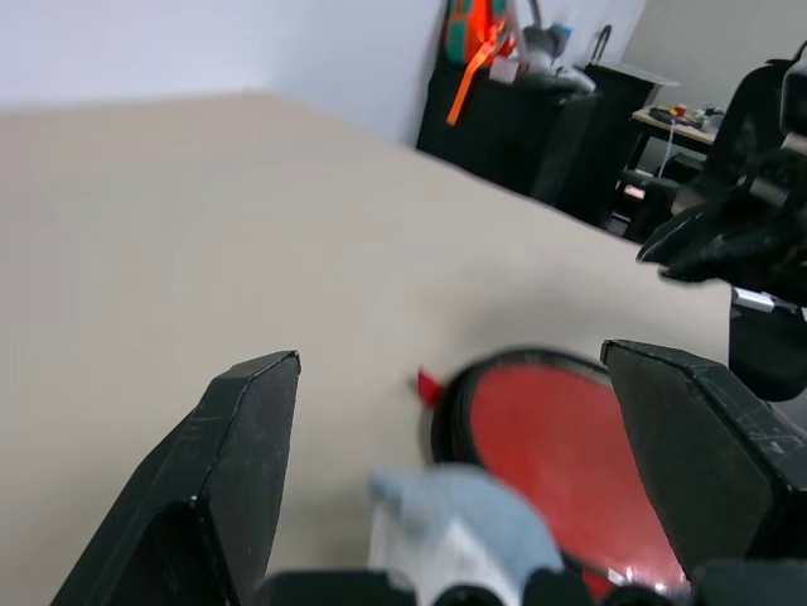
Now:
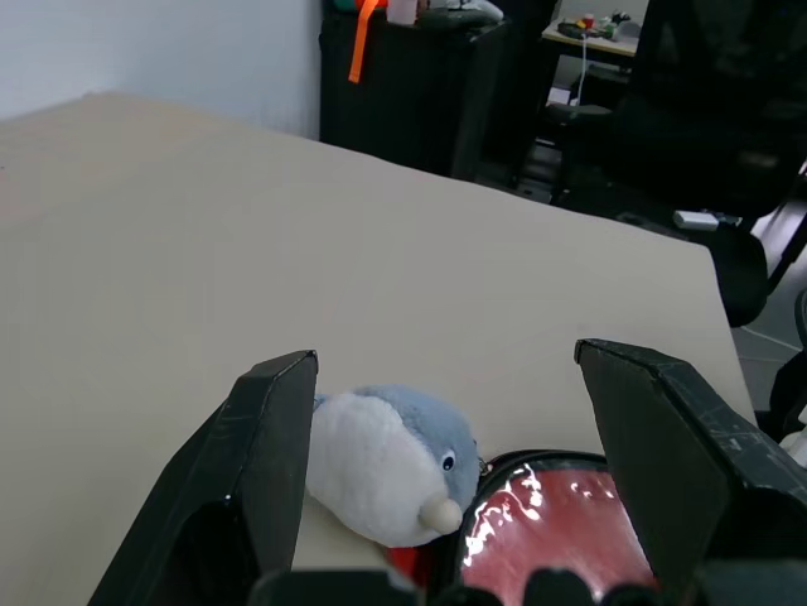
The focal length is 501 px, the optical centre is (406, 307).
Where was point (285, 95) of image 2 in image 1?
[390, 125]
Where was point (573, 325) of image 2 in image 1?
[589, 305]
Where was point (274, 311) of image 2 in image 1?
[361, 245]
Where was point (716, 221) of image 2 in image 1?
[772, 304]
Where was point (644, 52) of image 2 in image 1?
[724, 136]
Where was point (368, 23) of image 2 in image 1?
[473, 76]
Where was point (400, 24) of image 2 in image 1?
[500, 81]
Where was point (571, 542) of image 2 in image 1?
[546, 410]
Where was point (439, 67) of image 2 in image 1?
[527, 121]
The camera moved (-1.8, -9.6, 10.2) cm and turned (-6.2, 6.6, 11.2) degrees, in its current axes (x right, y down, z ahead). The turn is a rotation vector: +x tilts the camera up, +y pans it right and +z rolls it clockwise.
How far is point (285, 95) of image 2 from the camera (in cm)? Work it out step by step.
Same point in image 1: (390, 125)
Lens distortion: small
Corrected for the turn = (390, 125) rotated by (6.2, -6.6, -11.2) degrees = (287, 71)
Parallax in y = 71 - 95 = -24 px
Pixels from centre = 71 - 307 = -236 px
Depth = (focal length * move down - pixels from centre * move ahead) / parallax = (501 * (-9.6) - (-236) * 10.2) / (-24) = (-4809.6 - (-2407.2)) / (-24) = -2402.4 / (-24) = 100.1 cm
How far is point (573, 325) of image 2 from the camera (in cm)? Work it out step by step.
Same point in image 1: (589, 305)
Lens distortion: small
Corrected for the turn = (589, 305) rotated by (6.2, -6.6, -11.2) degrees = (519, 223)
Parallax in y = 223 - 325 = -102 px
Pixels from centre = 223 - 307 = -84 px
Depth = (focal length * move down - pixels from centre * move ahead) / parallax = (501 * (-9.6) - (-84) * 10.2) / (-102) = (-4809.6 - (-856.8)) / (-102) = -3952.8 / (-102) = 38.8 cm
